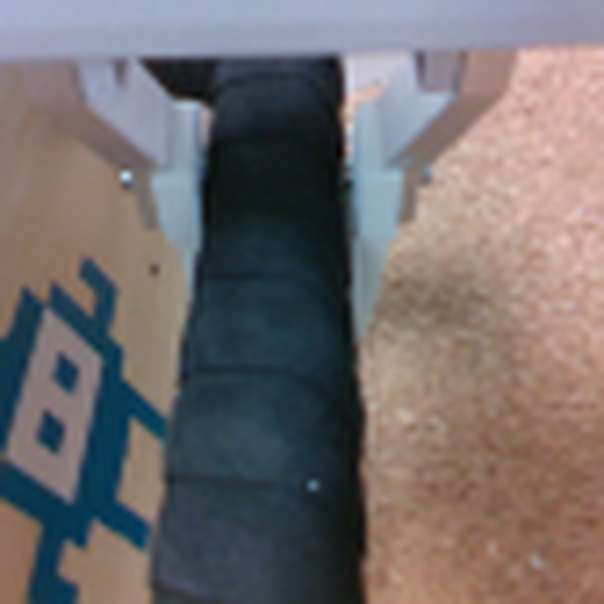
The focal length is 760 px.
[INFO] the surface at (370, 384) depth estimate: 11.3 inches
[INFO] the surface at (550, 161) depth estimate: 12.6 inches
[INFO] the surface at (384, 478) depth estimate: 10.5 inches
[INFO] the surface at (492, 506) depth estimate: 9.8 inches
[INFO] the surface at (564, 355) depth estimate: 10.7 inches
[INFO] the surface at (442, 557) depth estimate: 9.7 inches
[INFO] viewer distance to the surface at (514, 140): 13.1 inches
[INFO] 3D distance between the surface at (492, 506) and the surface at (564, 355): 2.4 inches
